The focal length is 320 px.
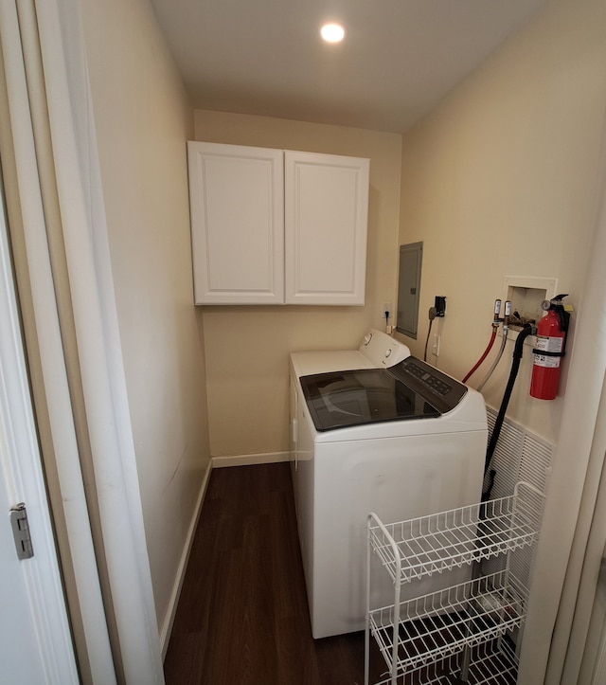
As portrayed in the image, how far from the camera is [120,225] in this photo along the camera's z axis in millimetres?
1006

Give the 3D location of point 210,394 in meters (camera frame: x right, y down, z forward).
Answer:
(-0.72, 0.41, 2.48)

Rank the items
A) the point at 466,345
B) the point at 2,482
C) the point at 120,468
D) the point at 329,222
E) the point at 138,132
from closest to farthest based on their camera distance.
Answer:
the point at 2,482
the point at 120,468
the point at 138,132
the point at 466,345
the point at 329,222

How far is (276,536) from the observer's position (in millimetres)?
1916

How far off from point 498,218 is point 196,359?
1.85 metres

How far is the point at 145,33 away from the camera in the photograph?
122cm

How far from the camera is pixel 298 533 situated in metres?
1.89

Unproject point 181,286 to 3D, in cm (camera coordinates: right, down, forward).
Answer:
(-66, -30, 173)

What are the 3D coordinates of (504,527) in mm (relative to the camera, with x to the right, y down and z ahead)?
(869, 797, 1377)

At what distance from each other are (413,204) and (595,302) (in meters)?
1.64

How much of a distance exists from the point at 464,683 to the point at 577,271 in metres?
1.55

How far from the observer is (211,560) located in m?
1.76

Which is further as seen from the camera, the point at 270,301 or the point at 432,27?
the point at 270,301

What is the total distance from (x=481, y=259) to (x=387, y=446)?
104 cm

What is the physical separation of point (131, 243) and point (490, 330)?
5.15 ft

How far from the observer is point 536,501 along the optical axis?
1244mm

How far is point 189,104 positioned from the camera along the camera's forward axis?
1.98 meters

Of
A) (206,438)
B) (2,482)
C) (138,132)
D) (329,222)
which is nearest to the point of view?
(2,482)

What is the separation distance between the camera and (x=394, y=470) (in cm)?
128

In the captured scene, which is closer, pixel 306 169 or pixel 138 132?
pixel 138 132

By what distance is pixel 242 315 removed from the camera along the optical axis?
239 centimetres

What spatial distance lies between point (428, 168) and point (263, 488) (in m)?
2.47
